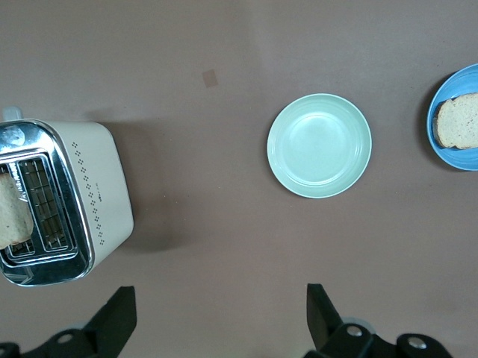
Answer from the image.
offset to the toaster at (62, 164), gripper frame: left: 24.5 cm; up: 6.6 cm; forward: 25.0 cm
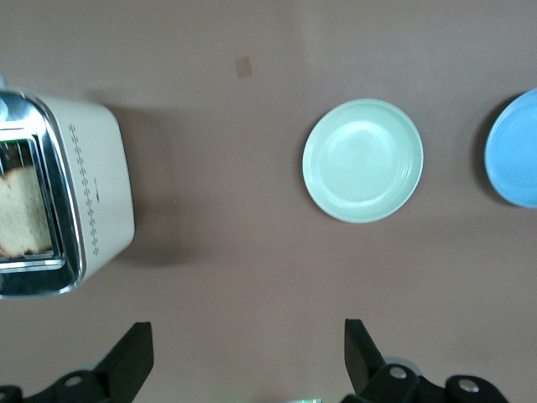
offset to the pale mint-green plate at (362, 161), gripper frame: right: 16.5 cm; up: 10.1 cm; forward: 39.9 cm
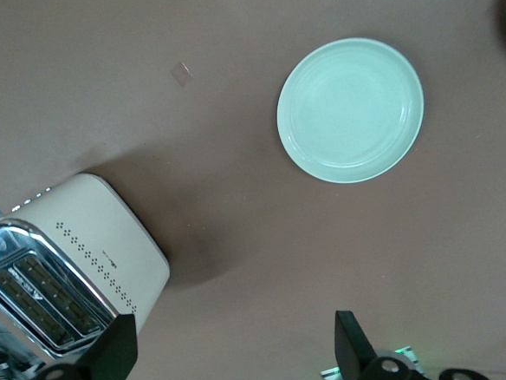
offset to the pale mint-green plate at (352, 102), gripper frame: right: 14.2 cm; up: 16.2 cm; forward: 33.0 cm
